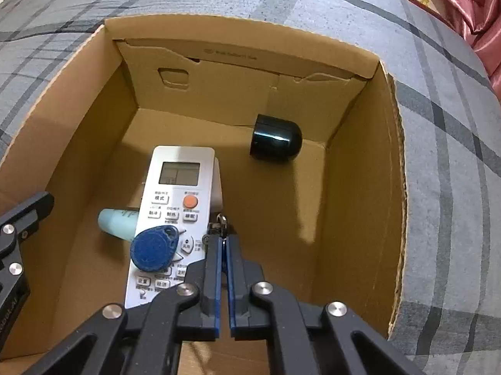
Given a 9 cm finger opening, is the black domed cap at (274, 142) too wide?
no
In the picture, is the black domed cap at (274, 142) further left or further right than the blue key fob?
right
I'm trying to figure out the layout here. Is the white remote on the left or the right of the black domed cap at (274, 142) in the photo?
left
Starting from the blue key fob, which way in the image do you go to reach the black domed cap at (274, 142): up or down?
up
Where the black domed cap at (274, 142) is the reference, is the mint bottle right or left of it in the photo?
left
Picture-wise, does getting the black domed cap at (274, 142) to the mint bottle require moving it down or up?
down
